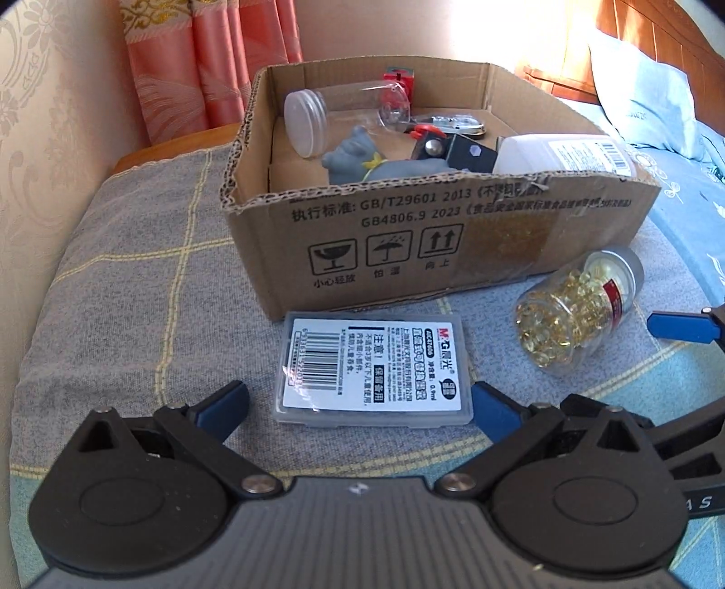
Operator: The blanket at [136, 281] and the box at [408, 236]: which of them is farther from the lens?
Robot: the blanket
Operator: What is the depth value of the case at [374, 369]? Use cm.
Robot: 14.7 centimeters
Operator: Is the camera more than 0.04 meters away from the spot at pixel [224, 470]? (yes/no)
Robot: yes
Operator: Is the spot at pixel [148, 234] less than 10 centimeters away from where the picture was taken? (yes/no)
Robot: no
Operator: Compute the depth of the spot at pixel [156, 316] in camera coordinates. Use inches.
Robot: 6.8 inches
